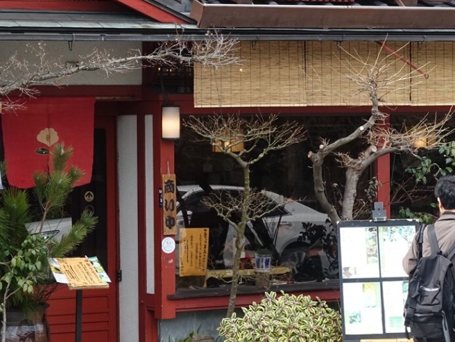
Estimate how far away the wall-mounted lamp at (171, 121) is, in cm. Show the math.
Opposite edges: (171, 106), (170, 140)
Real size ≈ 36.3 cm
Apparent size = √((171 - 170)² + (140 - 106)²) = 34 px
Focal length ≈ 1170 px
Distance from the camera = focal length × real size / apparent size = 1170 × 36.3 / 34 = 1249.1 cm
